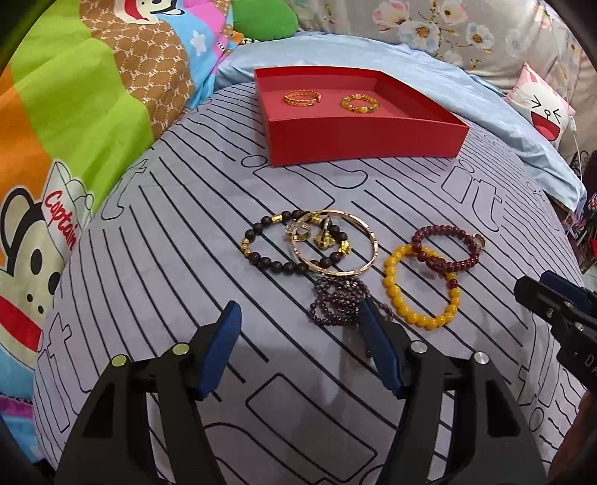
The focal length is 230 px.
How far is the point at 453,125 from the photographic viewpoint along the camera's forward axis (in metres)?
0.191

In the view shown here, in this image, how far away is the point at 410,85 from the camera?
1.140ft

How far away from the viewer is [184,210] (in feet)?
0.577

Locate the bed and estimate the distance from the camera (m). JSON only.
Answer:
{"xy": [186, 224], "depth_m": 0.167}

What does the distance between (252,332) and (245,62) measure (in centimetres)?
52.6

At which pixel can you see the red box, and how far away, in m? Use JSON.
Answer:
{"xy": [358, 147], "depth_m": 0.203}

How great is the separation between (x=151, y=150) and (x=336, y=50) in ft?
2.050

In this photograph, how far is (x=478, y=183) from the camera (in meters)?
0.212

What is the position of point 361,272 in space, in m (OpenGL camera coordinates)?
(0.042, -0.020, -0.149)

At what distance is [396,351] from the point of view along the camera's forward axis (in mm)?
72

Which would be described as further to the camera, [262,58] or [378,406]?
[262,58]

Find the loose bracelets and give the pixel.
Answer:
(316, 246)

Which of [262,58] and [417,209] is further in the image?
[262,58]

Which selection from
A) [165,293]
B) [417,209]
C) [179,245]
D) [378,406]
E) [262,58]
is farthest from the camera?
[262,58]

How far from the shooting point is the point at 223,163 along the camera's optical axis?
21.2 cm

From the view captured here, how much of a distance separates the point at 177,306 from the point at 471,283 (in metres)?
0.217

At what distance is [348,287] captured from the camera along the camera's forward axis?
0.140 m

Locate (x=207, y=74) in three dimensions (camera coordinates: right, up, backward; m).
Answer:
(-0.187, 0.347, -0.352)

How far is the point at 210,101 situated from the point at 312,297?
377 millimetres

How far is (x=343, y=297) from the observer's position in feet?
0.444
